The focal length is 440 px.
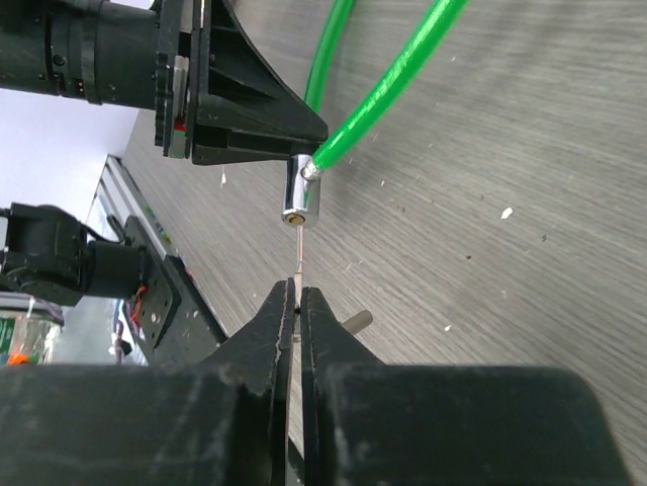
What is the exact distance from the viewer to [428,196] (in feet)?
0.791

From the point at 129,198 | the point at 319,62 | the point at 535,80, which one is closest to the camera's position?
the point at 535,80

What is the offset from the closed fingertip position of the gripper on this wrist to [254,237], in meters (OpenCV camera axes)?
(-0.048, -0.022, 0.209)

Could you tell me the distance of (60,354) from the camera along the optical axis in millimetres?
733

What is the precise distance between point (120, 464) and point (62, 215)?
1.541ft

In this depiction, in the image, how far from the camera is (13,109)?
0.615 metres

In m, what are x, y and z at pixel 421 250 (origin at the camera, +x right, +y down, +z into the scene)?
(0.053, 0.004, 0.239)

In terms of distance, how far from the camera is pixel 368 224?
270 mm

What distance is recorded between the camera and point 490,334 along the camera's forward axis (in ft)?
0.666

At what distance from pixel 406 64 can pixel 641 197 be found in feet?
0.346

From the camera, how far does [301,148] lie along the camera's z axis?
0.270m

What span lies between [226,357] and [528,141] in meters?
0.181

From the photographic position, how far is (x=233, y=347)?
0.089 metres

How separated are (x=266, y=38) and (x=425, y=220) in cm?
26.1

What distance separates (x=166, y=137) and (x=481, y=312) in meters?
0.198

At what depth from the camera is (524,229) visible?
0.201 m

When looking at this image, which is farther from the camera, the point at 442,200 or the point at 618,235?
the point at 442,200

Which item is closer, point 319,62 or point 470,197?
point 470,197

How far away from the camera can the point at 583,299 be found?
0.586ft

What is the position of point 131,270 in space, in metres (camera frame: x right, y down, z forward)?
(-0.212, 0.031, 0.473)

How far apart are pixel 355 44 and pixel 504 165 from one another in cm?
15.4

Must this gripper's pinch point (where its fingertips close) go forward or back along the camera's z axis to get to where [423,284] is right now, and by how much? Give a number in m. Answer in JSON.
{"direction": "forward", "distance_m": 0.085}

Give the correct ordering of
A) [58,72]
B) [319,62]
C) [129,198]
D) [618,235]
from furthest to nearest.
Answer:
1. [129,198]
2. [319,62]
3. [58,72]
4. [618,235]

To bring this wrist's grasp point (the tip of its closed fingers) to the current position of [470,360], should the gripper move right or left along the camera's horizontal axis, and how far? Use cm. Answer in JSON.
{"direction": "right", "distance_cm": 7.8}

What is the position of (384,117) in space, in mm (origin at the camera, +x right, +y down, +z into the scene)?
(38, -78, 275)

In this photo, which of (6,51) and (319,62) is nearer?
(6,51)

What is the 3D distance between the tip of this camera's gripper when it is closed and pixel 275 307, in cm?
3.2
